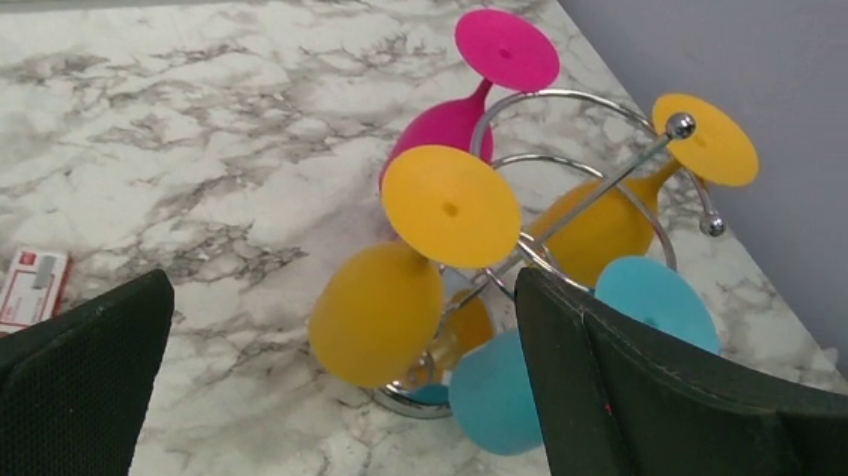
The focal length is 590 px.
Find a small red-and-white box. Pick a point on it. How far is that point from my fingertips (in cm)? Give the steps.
Where the fingertips would meet: at (343, 282), depth ≈ 14.9 cm
Small red-and-white box: at (33, 284), depth ≈ 42.8 cm
Forward = object depth − fingertip depth = 42.8 − 14.9 = 27.9 cm
Right of the fingertips ≈ -24.1 cm
Down from the fingertips ≈ 3.7 cm
Straight-line distance = √(forward² + right² + down²) = √(27.9² + (-24.1)² + 3.7²) = 37.1 cm
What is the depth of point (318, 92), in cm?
64.3
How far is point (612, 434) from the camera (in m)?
0.093
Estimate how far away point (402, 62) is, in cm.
71.4
